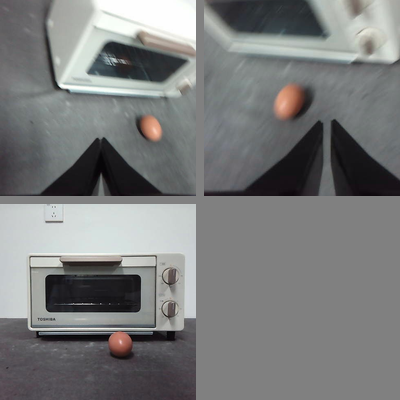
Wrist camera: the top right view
Query: 4 inches: is the egg at x=290, y=101 wider than that?
Result: No
Query: What distance is the oven at x=310, y=3 from the camera at in inches? No need to be exact. Reply in plain English.
Result: 12 inches from the camera.
